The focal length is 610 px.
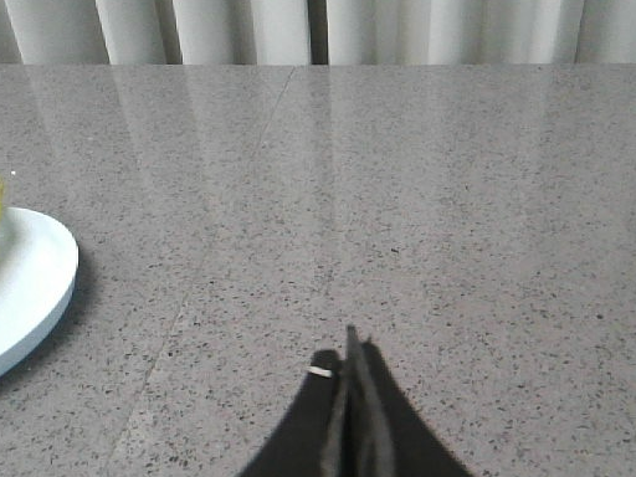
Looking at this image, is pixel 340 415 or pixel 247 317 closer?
pixel 340 415

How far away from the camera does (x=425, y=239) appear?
1.332 feet

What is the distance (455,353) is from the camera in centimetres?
31.9

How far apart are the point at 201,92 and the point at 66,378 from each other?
396 millimetres

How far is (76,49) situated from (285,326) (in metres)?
0.566

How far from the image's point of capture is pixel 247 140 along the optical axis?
545 millimetres

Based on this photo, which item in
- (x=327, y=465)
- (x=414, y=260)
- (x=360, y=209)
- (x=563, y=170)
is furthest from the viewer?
(x=563, y=170)

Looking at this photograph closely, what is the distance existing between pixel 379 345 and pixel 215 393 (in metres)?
0.088

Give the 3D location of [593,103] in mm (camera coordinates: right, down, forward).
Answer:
(261, -128, 573)

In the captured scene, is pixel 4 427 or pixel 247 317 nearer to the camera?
pixel 4 427

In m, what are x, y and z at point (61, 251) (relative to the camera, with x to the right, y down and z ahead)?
(-0.160, 0.008, 0.389)

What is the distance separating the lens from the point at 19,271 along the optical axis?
15.56 inches

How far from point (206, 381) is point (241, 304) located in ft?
0.193

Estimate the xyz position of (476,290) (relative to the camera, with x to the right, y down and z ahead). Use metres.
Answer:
(0.094, 0.030, 0.360)

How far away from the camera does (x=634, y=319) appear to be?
33.2 centimetres

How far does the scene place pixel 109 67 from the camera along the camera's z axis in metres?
0.722

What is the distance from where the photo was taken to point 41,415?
0.303m

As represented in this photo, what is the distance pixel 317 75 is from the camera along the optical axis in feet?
2.211

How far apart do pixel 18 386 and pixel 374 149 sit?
32.0cm

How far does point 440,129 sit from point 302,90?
0.554ft

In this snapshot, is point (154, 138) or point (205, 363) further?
point (154, 138)

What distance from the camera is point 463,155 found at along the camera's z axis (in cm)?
50.0

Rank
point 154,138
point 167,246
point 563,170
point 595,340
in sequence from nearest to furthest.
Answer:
point 595,340, point 167,246, point 563,170, point 154,138
